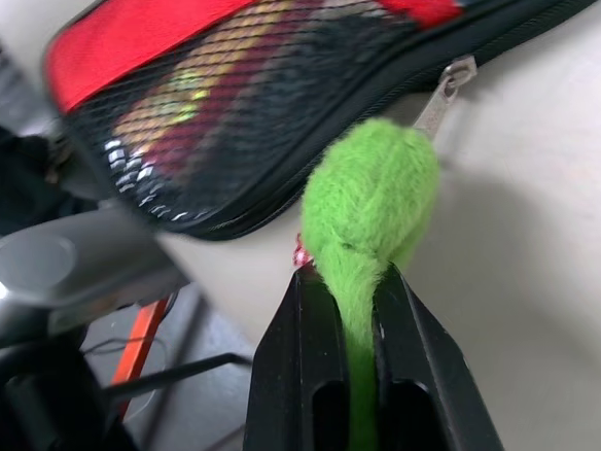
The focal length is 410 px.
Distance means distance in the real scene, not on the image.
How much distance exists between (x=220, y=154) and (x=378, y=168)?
0.250 ft

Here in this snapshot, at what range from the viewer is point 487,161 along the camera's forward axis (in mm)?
132

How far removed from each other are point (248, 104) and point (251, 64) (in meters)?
0.01

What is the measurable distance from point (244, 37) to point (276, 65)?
0.02 meters

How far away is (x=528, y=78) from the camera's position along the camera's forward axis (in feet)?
0.43

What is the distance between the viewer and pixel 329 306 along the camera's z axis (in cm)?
7.2

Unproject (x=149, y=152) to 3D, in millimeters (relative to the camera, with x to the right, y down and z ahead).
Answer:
(-56, -27, 151)

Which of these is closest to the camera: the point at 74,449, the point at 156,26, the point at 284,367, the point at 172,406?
the point at 284,367

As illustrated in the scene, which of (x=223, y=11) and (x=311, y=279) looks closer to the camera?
(x=311, y=279)

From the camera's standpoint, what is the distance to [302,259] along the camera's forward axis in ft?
0.30

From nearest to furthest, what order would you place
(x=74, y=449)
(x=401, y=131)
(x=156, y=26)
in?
(x=401, y=131)
(x=156, y=26)
(x=74, y=449)

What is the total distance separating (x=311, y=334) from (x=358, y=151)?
0.132 ft

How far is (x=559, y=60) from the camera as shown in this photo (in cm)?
13.0

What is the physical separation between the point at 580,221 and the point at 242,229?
109mm

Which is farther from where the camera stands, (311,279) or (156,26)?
(156,26)

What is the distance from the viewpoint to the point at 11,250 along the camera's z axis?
0.31 metres

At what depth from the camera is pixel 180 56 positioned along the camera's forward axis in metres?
0.16

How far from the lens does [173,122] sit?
0.15 metres

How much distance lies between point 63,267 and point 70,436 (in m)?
0.12

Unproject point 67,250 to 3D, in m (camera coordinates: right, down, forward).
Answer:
(-0.187, 0.020, 0.322)

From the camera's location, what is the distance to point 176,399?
0.91 meters

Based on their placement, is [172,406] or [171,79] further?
[172,406]

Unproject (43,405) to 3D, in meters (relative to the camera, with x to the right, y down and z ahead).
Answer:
(-0.168, 0.117, 0.259)
